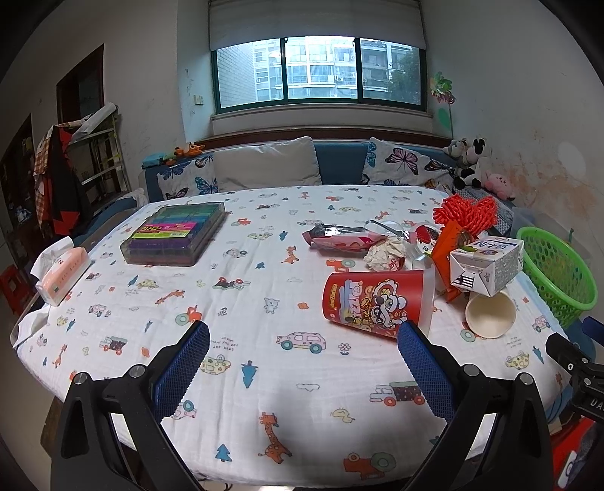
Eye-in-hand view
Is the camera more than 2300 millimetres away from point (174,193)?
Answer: No
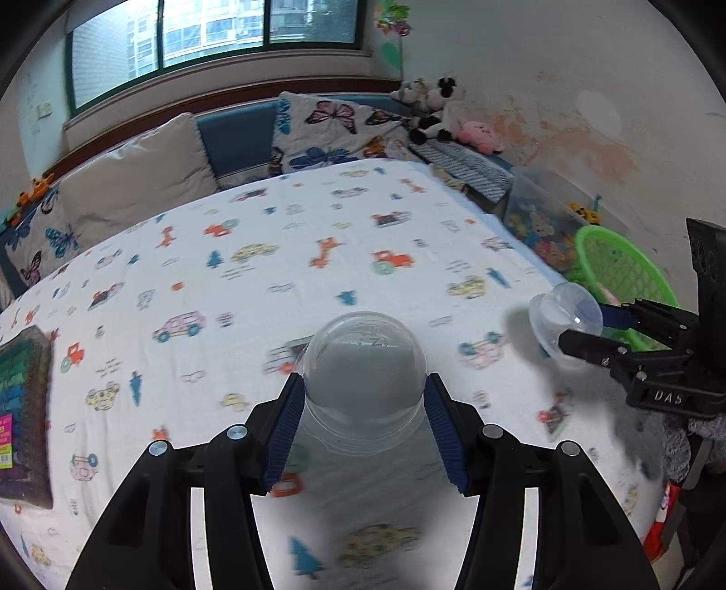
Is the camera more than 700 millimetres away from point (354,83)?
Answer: Yes
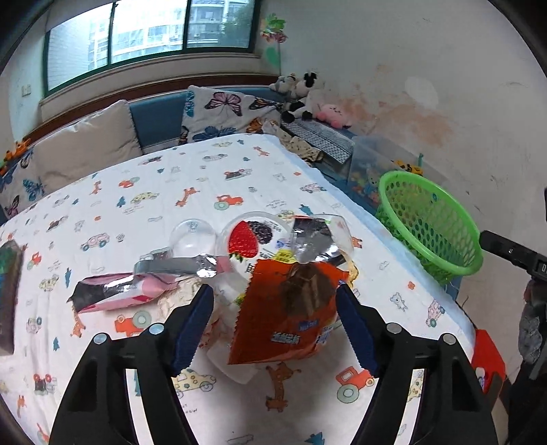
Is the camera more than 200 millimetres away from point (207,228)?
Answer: Yes
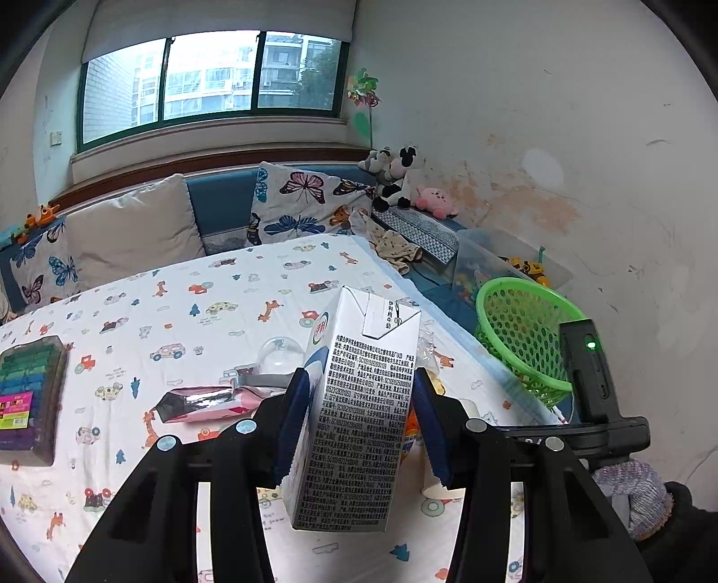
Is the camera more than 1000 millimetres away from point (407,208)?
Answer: Yes
